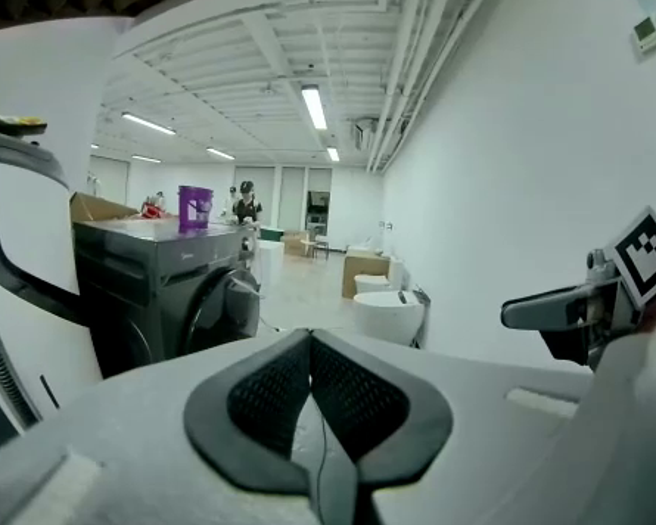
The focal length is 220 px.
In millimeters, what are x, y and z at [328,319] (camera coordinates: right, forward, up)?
(4, 2598, -661)

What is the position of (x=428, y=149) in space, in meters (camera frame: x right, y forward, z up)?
(1.152, 2.191, 1.220)

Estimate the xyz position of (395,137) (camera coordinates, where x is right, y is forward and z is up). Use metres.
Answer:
(1.202, 3.353, 2.079)

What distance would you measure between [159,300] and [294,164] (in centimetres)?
475.1

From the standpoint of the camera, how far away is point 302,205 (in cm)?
472.7

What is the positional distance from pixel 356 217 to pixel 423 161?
2.510 meters

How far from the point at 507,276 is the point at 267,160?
486.0 centimetres

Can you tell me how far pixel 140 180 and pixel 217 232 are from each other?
489.9 cm

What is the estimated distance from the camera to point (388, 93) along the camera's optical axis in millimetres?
1831

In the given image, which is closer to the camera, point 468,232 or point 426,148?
point 468,232

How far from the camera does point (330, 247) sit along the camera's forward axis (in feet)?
16.180

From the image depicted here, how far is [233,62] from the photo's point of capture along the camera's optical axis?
67.17 inches

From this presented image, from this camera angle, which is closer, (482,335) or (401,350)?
(401,350)

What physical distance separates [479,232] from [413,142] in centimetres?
216.3

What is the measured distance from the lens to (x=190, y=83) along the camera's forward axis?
2036 millimetres

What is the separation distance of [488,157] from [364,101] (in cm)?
221.7

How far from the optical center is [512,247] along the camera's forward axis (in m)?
0.934

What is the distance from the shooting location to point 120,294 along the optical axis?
1.668 feet

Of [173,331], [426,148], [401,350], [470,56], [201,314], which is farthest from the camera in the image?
[426,148]

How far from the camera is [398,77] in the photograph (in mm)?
1697

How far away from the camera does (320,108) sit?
227.7 cm

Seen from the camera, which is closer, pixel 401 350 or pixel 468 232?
pixel 401 350

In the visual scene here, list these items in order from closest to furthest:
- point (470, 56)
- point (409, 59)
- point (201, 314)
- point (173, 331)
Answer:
point (173, 331), point (201, 314), point (470, 56), point (409, 59)
